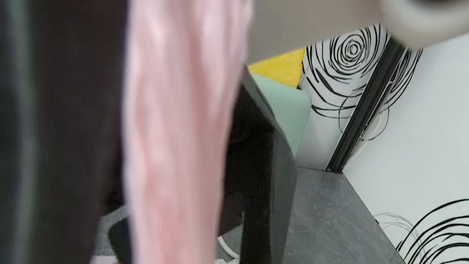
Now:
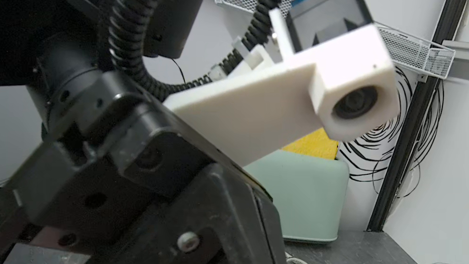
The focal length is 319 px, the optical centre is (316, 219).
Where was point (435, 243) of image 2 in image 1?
[390, 193]
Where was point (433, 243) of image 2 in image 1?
[388, 193]
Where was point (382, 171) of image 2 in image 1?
[350, 109]
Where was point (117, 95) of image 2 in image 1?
moved
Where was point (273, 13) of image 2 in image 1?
moved
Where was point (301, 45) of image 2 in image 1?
moved
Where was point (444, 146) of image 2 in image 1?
[417, 92]
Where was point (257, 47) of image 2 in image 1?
moved
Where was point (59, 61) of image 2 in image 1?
out of view
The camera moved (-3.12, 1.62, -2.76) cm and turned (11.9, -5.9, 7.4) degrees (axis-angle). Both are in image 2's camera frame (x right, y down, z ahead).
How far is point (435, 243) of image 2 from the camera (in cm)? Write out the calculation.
Match in image 1: (390, 193)
Lens distortion: small
Without the rotation = (390, 193) rotated by (-11.9, 5.9, -7.4) degrees = (426, 248)
Parallax in x = 426 - 435 = -9 px, too small to triangulate
Estimated depth ≈ 73.1 cm
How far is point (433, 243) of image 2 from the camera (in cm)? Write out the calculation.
Match in image 1: (388, 193)
Lens distortion: small
Without the rotation = (388, 193) rotated by (-11.9, 5.9, -7.4) degrees = (424, 248)
Parallax in x = 424 - 433 = -9 px, too small to triangulate
Estimated depth ≈ 73.7 cm
